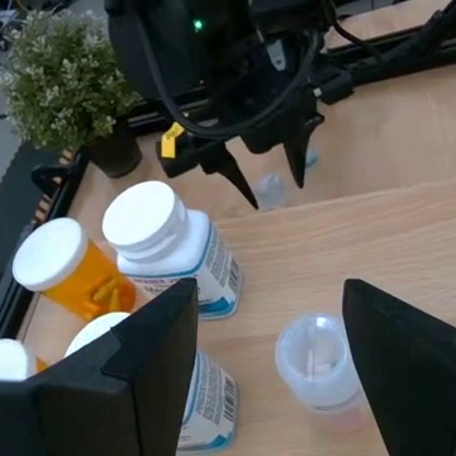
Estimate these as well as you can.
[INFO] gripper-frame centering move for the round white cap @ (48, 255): 11.3 centimeters to the left, 3.5 centimeters down.
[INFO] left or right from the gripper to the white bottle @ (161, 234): Left.
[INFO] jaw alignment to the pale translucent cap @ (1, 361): 12.1 centimeters to the left, 7.0 centimeters down.
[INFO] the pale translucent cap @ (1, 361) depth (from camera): 19.5 centimeters.
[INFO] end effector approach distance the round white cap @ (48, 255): 11.5 centimeters.
